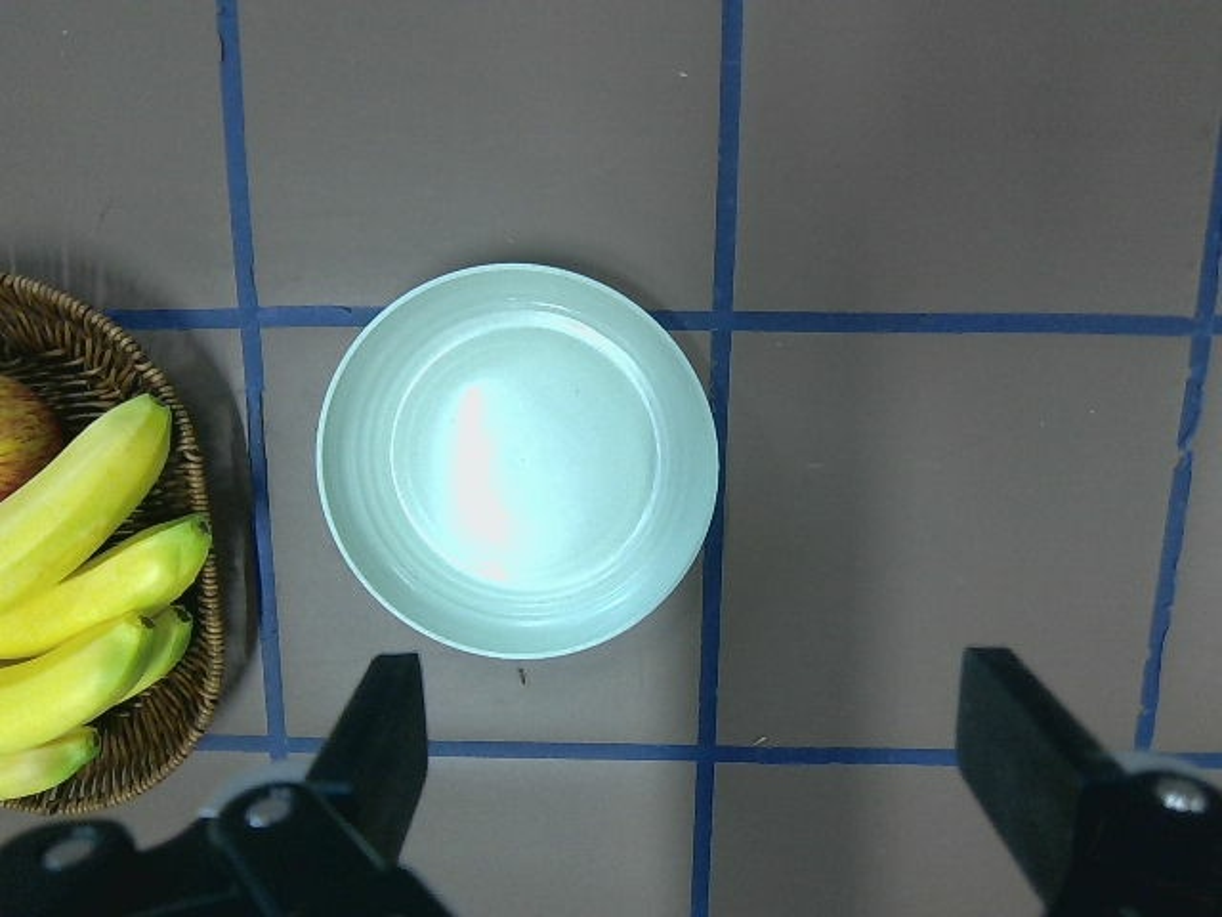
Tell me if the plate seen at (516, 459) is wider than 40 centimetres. No
